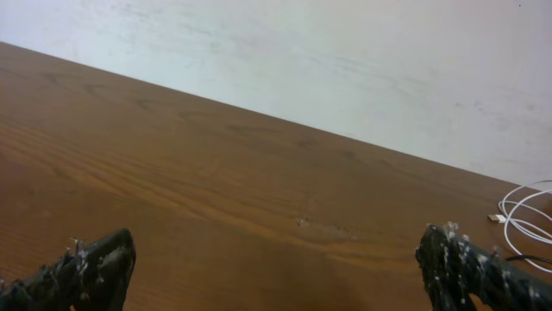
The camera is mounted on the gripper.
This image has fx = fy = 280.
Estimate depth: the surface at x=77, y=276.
About 6.7 centimeters.
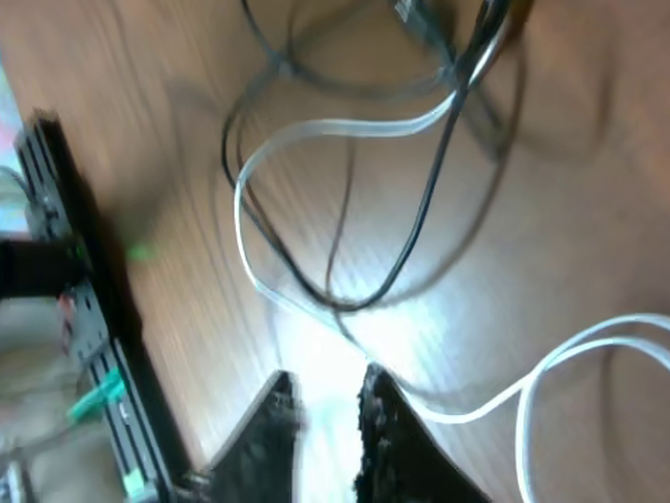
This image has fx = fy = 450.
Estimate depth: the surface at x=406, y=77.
About 29.3 centimeters.
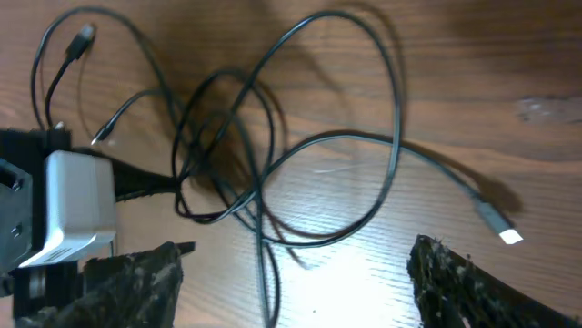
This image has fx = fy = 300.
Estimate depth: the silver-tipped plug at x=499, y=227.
About 18.9 centimeters.
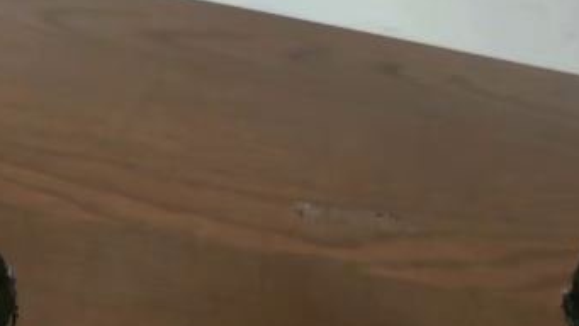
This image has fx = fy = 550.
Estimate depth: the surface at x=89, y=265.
About 29.3 centimeters.
